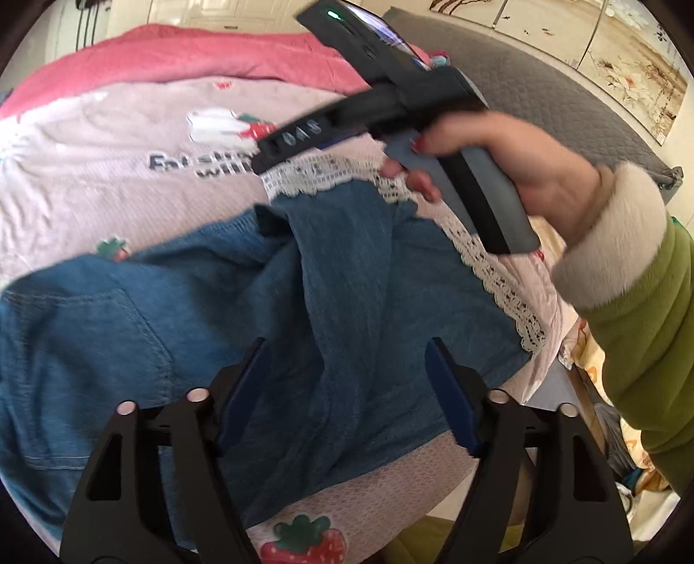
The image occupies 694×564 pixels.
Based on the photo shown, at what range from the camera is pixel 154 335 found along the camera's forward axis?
4.88 inches

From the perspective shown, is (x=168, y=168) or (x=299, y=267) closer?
(x=299, y=267)

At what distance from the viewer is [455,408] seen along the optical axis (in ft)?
0.25

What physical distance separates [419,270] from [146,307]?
0.21 meters

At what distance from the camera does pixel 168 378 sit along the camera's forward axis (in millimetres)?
115

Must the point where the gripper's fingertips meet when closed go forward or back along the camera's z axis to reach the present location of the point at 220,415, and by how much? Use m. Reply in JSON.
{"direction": "back", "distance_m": 0.064}

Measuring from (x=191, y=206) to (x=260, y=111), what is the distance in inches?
10.24

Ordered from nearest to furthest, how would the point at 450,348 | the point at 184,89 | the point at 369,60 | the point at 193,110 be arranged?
the point at 369,60, the point at 450,348, the point at 193,110, the point at 184,89

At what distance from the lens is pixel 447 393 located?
85mm

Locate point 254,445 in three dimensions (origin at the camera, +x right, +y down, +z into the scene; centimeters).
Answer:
(-4.7, 8.6, 11.1)

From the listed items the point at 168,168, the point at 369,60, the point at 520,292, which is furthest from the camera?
the point at 520,292

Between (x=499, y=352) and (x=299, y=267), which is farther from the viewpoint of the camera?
(x=499, y=352)

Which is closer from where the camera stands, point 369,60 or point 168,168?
point 369,60

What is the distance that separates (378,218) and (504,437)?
0.19 metres

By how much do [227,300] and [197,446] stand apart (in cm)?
9.8

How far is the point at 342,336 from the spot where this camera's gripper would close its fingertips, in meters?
0.02

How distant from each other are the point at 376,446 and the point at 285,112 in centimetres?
47.4

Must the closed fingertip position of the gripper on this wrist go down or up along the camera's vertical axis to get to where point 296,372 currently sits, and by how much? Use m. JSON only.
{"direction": "down", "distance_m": 0.020}

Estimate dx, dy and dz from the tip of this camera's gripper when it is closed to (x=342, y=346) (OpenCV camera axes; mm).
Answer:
(-2, 5, 20)

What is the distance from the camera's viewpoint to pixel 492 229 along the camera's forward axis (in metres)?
0.16

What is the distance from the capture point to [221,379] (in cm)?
8.1

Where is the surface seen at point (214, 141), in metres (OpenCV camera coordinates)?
(-0.168, -0.174, 0.280)

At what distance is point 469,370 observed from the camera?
0.09m

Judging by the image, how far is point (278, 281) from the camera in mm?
157

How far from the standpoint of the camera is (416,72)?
0.337ft

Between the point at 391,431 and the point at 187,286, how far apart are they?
5.60 inches

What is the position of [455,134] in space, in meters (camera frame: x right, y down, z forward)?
(0.062, -0.081, 0.126)
